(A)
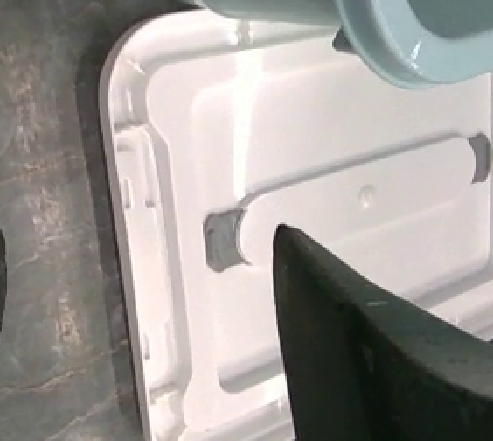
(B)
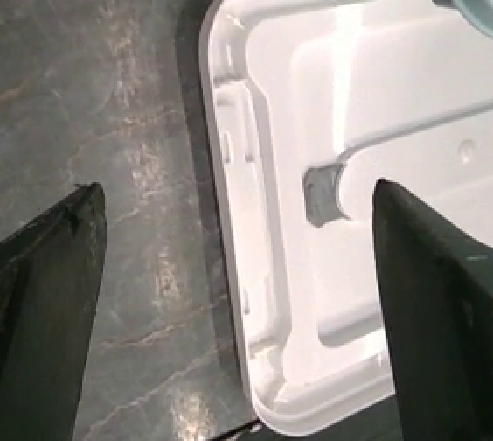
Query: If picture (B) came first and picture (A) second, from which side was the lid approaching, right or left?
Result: right
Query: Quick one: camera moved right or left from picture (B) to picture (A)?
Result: right
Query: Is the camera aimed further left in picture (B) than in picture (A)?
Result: yes
